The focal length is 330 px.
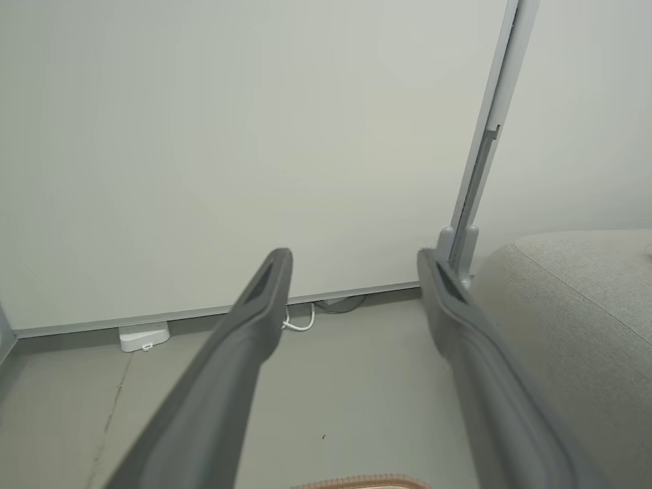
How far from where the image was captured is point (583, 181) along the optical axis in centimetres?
83.6

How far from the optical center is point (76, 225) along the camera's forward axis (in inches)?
23.44

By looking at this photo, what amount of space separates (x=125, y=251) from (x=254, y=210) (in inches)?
9.37

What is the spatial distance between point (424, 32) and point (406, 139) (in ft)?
0.64

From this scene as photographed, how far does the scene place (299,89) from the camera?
572mm

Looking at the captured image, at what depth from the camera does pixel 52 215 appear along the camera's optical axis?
0.58m

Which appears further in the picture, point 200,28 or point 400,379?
point 400,379

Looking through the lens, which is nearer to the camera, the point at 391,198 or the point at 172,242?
the point at 172,242

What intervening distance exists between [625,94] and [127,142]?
1107 mm

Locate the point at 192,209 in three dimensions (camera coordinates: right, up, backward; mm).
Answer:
(-239, 64, -630)

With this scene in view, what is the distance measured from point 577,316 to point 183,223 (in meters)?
0.65

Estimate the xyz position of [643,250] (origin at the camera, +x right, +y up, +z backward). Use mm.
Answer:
(519, -12, -473)

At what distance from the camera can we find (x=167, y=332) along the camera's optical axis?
0.75m

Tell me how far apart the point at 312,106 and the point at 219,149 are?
0.18 m

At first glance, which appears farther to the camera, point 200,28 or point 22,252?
point 22,252

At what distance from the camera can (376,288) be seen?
0.84 metres

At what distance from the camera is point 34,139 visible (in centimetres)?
52.1

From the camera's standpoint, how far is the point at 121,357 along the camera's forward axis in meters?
0.71

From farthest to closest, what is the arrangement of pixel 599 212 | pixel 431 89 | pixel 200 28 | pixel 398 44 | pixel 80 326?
pixel 599 212 → pixel 80 326 → pixel 431 89 → pixel 398 44 → pixel 200 28

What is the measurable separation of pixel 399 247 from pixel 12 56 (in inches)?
29.15

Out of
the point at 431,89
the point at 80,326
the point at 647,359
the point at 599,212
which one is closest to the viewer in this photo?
the point at 647,359

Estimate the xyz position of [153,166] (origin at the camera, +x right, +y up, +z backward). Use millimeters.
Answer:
(-284, 130, -579)

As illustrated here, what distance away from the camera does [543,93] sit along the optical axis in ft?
2.23
